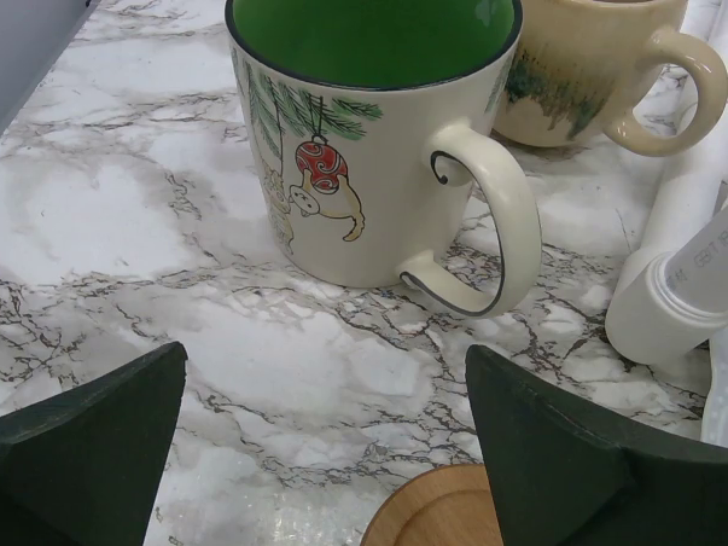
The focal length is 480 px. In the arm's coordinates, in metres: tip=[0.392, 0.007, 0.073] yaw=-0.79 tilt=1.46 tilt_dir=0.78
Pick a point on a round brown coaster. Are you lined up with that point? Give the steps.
Round brown coaster: pixel (432, 533)
Going straight down, the gripper lands at: (329, 419)
Gap right in the image ≈ 0.038 m
Gap up in the image ≈ -0.044 m
Image right, in the arm's axes = (cos(yaw), sin(yaw)) = (cos(-0.79), sin(-0.79)) = (0.704, -0.710)
Image up, in the arm's axes = (-sin(yaw), cos(yaw)) = (0.710, 0.704)
Move = gap right × image right + gap up × image up = 0.038 × (0.704, -0.710) + (-0.044) × (0.710, 0.704) = (-0.004, -0.058) m
New position = tip + move = (0.392, 0.007) + (-0.004, -0.058) = (0.388, -0.051) m
Length of the move = √((-0.004)² + (-0.058)²) = 0.058 m
Lined up (within 0.02 m)? 0.058 ≥ 0.02, so no
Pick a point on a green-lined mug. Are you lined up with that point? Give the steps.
Green-lined mug: pixel (365, 157)
Going straight down, the gripper lands at: (329, 419)
Gap right in the image ≈ 0.013 m
Gap up in the image ≈ 0.064 m
Image right, in the arm's axes = (cos(yaw), sin(yaw)) = (cos(-0.79), sin(-0.79)) = (0.704, -0.710)
Image up, in the arm's axes = (-sin(yaw), cos(yaw)) = (0.710, 0.704)
Move = gap right × image right + gap up × image up = 0.013 × (0.704, -0.710) + 0.064 × (0.710, 0.704) = (0.055, 0.036) m
New position = tip + move = (0.392, 0.007) + (0.055, 0.036) = (0.447, 0.043) m
Length of the move = √(0.055² + 0.036²) = 0.066 m
Lined up (within 0.02 m)? 0.066 ≥ 0.02, so no
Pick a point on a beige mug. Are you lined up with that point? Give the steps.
Beige mug: pixel (582, 74)
Going straight down, the gripper lands at: (329, 419)
Gap right in the image ≈ 0.116 m
Gap up in the image ≈ 0.138 m
Image right, in the arm's axes = (cos(yaw), sin(yaw)) = (cos(-0.79), sin(-0.79)) = (0.704, -0.710)
Image up, in the arm's axes = (-sin(yaw), cos(yaw)) = (0.710, 0.704)
Move = gap right × image right + gap up × image up = 0.116 × (0.704, -0.710) + 0.138 × (0.710, 0.704) = (0.180, 0.015) m
New position = tip + move = (0.392, 0.007) + (0.180, 0.015) = (0.572, 0.022) m
Length of the move = √(0.180² + 0.015²) = 0.181 m
Lined up (within 0.02 m)? 0.181 ≥ 0.02, so no
